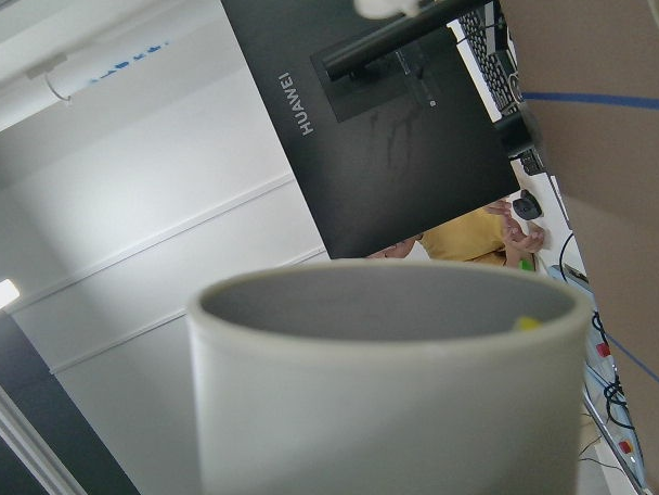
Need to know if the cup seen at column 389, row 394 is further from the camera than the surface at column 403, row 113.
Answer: Nope
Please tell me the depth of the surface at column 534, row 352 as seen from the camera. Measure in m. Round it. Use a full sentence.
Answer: The camera sees the surface at column 534, row 352 at a depth of 0.08 meters.
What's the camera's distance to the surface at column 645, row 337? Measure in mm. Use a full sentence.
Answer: The camera is separated from the surface at column 645, row 337 by 642 millimeters.
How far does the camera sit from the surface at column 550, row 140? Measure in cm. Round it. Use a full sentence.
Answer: The range from the camera to the surface at column 550, row 140 is 67 centimeters.
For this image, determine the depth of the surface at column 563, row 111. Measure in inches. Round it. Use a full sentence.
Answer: Seen from the camera, the surface at column 563, row 111 lies at a depth of 23 inches.
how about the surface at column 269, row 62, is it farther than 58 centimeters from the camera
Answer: Yep
